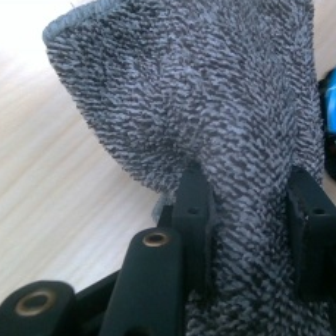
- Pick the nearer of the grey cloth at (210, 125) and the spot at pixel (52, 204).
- The grey cloth at (210, 125)
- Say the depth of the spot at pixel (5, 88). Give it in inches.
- Roughly 8.8 in
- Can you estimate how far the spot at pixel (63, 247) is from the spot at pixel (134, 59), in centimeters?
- Roughly 11.6 cm
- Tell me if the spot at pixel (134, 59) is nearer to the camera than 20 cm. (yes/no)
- Yes
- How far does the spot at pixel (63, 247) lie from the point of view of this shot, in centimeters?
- Roughly 18.1 cm
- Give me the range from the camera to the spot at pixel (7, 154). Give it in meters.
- Roughly 0.205 m
